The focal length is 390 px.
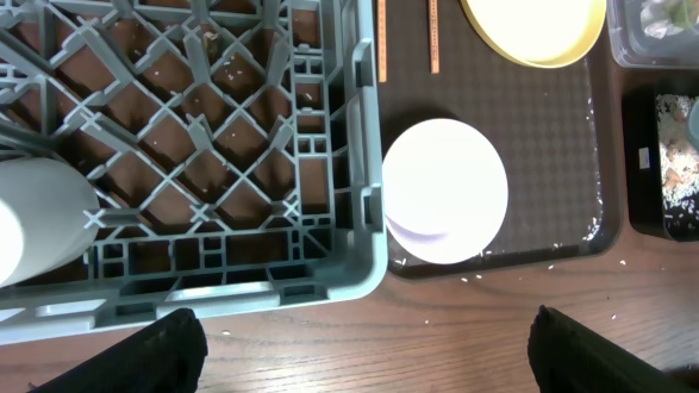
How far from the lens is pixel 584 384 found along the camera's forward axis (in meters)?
0.07

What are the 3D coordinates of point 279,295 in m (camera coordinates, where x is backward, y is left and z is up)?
(-0.233, 0.042, -0.059)

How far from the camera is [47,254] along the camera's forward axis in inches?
8.56

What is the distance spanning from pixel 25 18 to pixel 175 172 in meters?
0.14

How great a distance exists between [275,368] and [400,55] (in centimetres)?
29.9

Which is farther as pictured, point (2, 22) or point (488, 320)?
point (488, 320)

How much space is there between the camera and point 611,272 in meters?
0.42

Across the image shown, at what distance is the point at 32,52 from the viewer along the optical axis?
257 millimetres

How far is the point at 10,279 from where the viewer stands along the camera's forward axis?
19.8cm

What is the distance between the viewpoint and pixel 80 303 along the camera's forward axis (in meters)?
0.23

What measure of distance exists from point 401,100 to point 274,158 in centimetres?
13.1

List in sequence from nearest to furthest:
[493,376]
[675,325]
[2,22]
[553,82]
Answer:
[2,22] → [493,376] → [553,82] → [675,325]

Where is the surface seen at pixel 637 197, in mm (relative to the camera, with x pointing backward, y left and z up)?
(-420, -323, -1)

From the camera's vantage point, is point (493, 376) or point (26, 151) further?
point (493, 376)

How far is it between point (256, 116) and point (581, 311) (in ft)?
1.28

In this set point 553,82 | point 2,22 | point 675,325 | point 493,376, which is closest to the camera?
point 2,22

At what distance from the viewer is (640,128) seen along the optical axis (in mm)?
417

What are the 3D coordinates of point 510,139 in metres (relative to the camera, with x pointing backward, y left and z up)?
(-0.391, -0.165, 0.058)

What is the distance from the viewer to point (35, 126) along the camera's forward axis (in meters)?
0.28

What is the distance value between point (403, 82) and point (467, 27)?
0.314 ft

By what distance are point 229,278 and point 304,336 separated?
3.33 inches

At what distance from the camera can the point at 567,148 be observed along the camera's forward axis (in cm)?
41.1

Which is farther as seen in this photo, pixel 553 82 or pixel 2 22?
pixel 553 82
